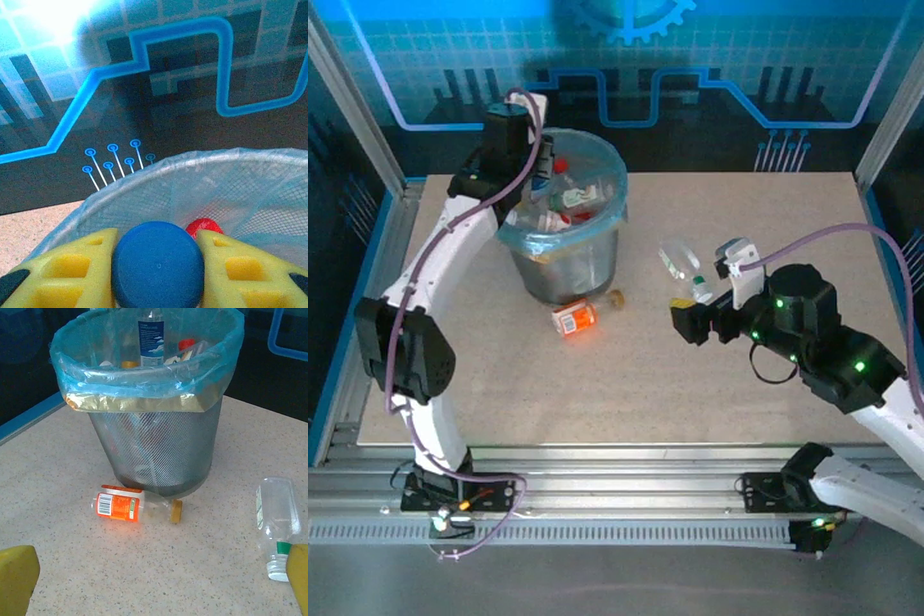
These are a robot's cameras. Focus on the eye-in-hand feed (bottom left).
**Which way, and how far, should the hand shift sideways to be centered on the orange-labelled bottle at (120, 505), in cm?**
left 6.7

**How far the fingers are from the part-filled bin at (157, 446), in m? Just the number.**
0.286

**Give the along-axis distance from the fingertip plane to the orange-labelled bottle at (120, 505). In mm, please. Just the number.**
286

